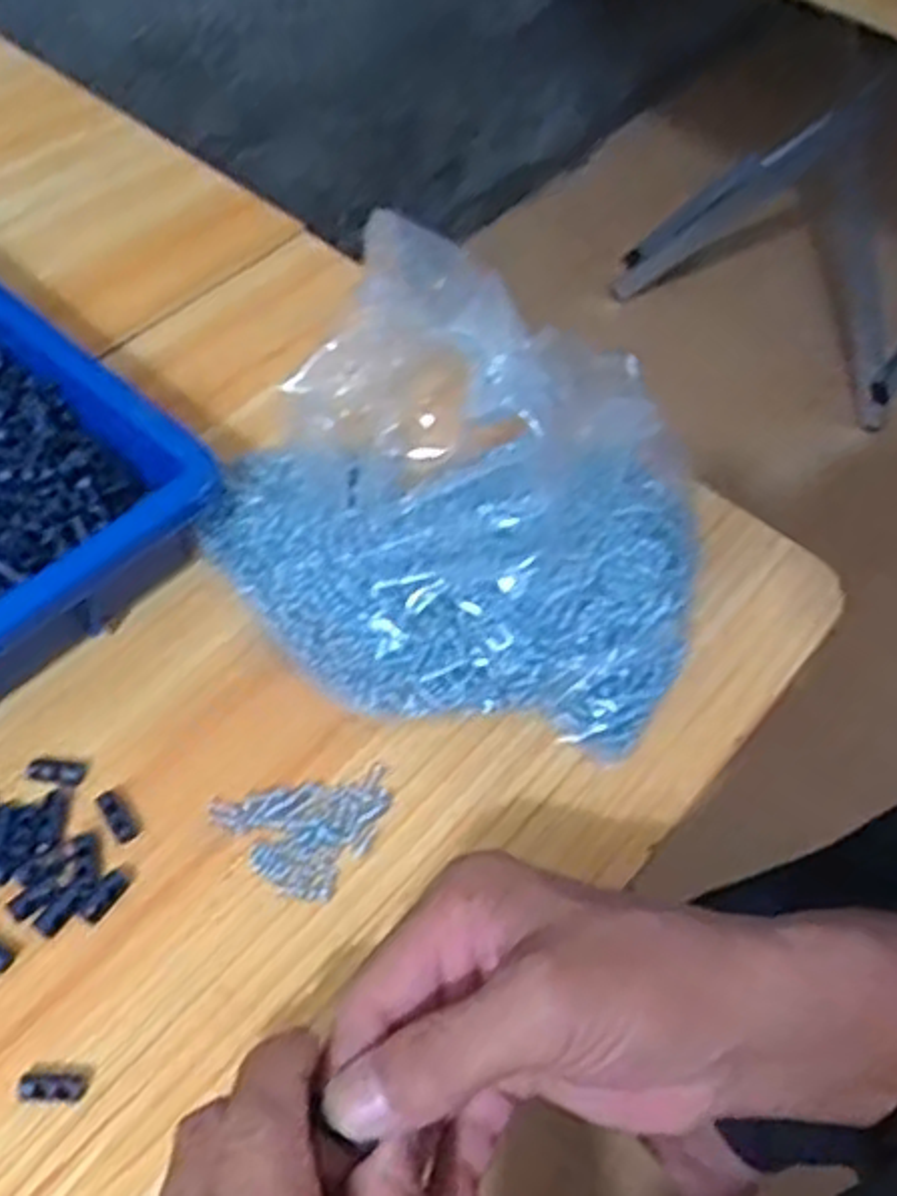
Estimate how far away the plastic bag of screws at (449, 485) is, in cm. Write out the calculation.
Opposite edges: (243, 459), (669, 690)
True span ~ 18.9 cm
Span in pixels = sqrt((669 - 243)**2 + (690 - 459)**2) = 485 px
Focal length ~ 1140 px
Depth = focal length * true span / span in pixels = 1140 * 18.9 / 485 = 44.4 cm
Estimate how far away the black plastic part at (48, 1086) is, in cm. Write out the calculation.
Opposite edges: (17, 1086), (87, 1088)
True span ~ 2.1 cm
Span in pixels = sqrt((87 - 17)**2 + (1088 - 1086)**2) = 70 px
Depth = focal length * true span / span in pixels = 1140 * 2.1 / 70 = 34.2 cm
